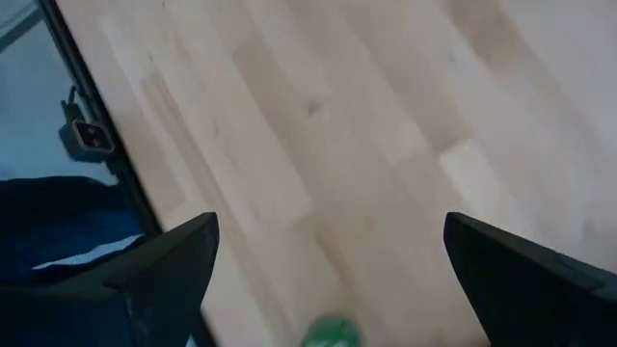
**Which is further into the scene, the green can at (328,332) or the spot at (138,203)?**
spot at (138,203)

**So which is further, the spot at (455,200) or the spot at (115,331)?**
spot at (455,200)

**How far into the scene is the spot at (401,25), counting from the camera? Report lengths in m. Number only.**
0.362

